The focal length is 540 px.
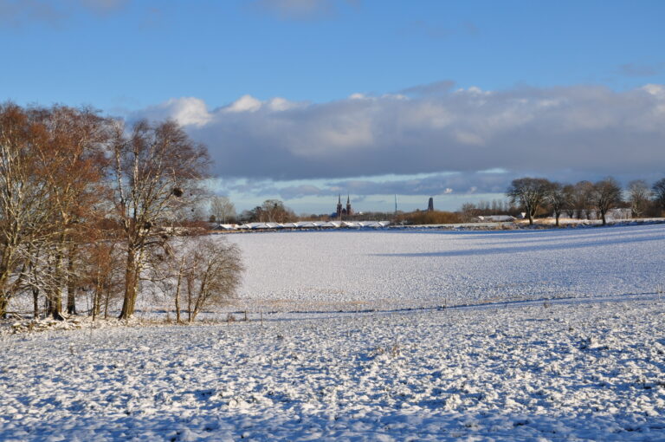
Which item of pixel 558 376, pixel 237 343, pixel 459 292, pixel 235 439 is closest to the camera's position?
pixel 235 439

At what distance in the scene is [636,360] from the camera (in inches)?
490

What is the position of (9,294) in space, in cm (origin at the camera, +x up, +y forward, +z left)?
(-293, 2155, 1294)

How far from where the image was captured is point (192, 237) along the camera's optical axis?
3045 cm

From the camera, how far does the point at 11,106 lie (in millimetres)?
23453

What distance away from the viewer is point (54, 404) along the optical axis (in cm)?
1050

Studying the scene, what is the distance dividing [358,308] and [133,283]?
533 inches

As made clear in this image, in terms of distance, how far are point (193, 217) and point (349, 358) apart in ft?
62.0

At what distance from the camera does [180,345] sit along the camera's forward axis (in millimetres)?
16766

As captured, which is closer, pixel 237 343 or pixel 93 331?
pixel 237 343

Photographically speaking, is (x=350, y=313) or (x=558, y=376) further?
(x=350, y=313)

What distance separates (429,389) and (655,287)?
93.8 ft

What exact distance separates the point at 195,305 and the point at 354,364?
23.5 metres

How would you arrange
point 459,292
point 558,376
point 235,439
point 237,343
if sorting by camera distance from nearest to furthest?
point 235,439 → point 558,376 → point 237,343 → point 459,292

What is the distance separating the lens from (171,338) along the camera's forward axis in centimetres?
1888

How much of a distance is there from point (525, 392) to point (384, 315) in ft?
51.8

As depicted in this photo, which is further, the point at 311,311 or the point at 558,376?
the point at 311,311

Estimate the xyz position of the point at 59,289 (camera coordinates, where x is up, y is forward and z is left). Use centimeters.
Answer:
(-281, 2200, 1116)

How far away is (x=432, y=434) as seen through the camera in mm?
8445

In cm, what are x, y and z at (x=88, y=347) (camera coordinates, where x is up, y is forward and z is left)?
(-400, 1700, 769)

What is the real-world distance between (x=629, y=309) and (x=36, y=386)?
20518 mm

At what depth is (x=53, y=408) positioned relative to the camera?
33.6ft

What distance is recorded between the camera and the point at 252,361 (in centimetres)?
1366
